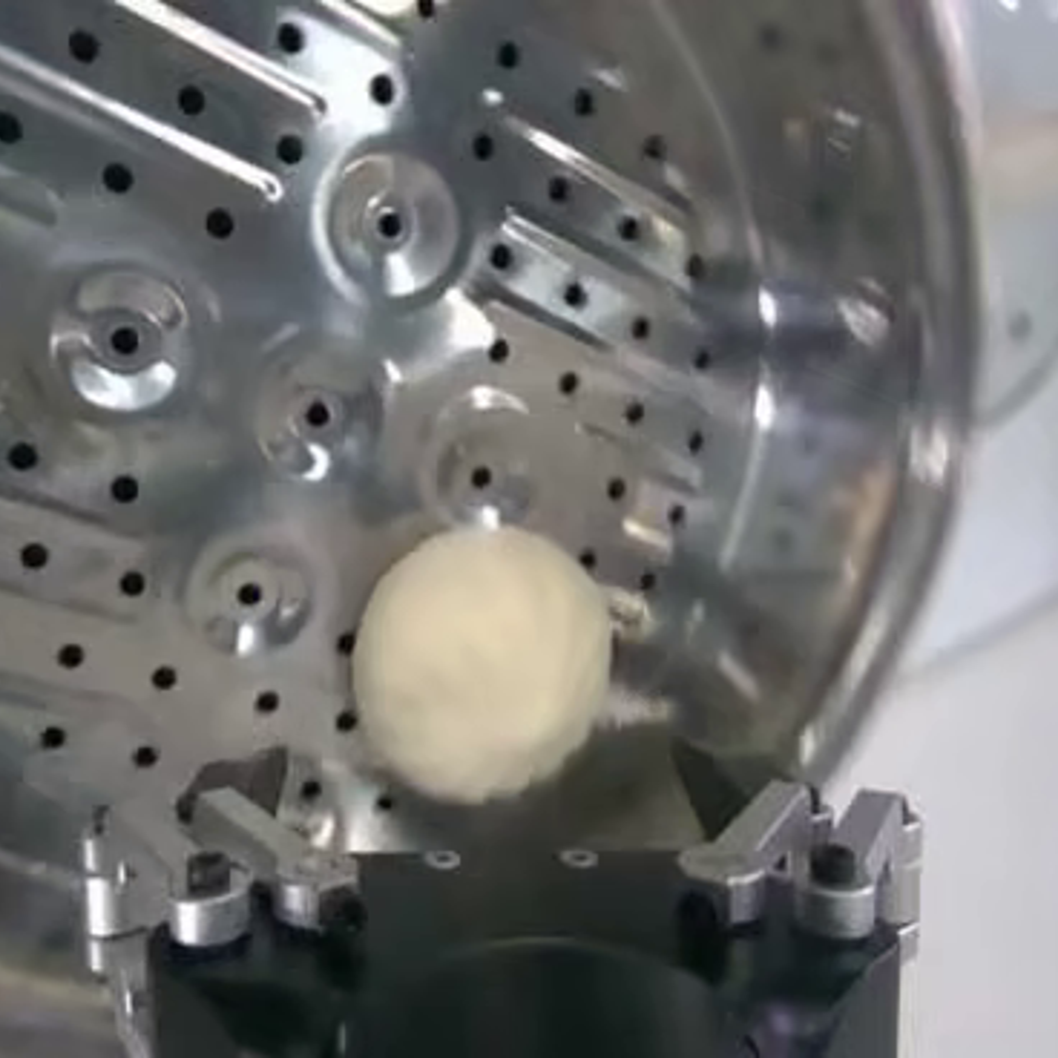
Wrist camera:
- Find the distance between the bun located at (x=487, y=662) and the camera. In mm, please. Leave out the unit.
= 239
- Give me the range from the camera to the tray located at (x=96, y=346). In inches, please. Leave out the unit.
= 8.7
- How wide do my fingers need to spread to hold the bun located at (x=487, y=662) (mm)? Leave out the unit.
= 70
